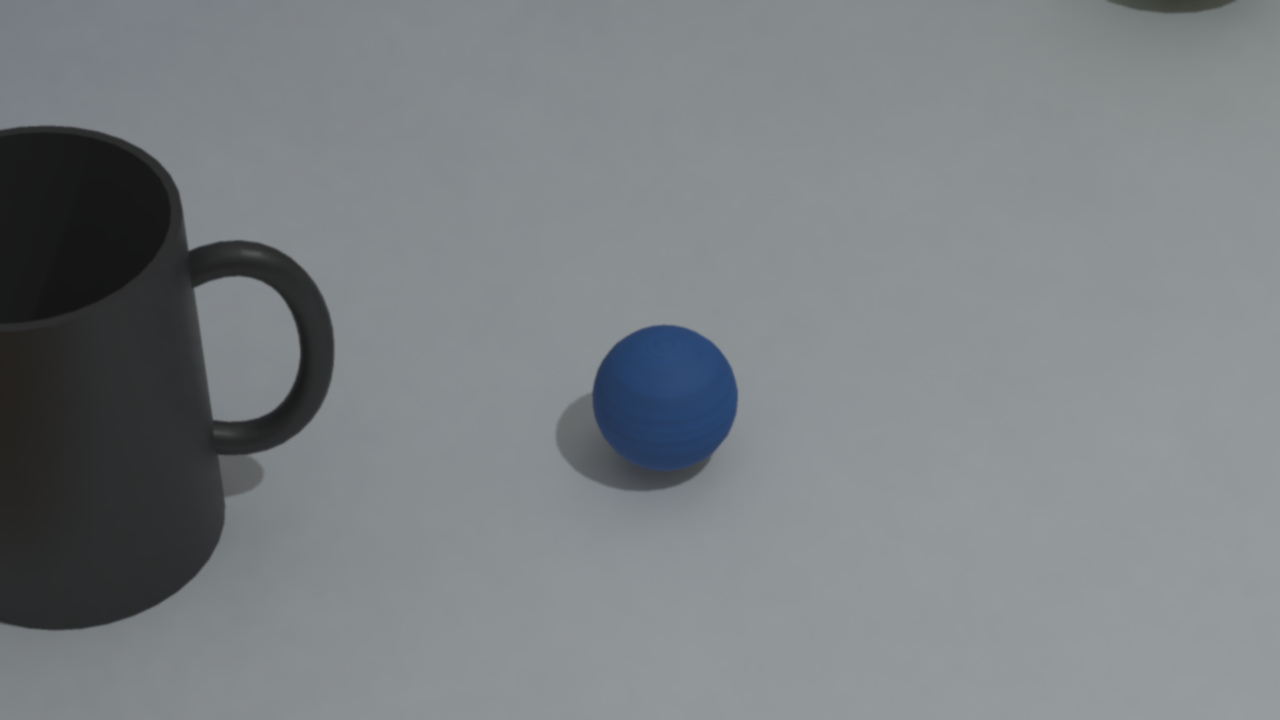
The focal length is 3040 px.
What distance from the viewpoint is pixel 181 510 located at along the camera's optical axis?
0.85 m

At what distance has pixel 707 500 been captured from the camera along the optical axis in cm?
89.0

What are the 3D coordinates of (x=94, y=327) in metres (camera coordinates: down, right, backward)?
(-0.008, -0.141, -0.786)

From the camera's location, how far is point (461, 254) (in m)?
0.97

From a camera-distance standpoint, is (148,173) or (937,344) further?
(937,344)

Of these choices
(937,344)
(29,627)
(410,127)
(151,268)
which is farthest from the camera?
(410,127)

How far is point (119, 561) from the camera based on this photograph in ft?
2.76

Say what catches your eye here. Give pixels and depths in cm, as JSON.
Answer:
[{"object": "mug", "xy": [118, 380], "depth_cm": 80.2}]

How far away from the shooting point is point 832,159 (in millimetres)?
1006

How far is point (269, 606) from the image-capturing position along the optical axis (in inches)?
33.88

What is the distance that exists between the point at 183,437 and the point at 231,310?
122mm

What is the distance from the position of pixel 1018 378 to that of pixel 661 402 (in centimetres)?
12.4

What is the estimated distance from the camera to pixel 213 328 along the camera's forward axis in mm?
947

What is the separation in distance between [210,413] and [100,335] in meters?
0.08

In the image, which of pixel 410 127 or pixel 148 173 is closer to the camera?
pixel 148 173

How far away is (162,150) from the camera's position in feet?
3.32

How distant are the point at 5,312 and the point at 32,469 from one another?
0.08 m

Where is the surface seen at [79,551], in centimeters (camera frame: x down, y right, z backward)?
(5.3, -15.4, -83.4)
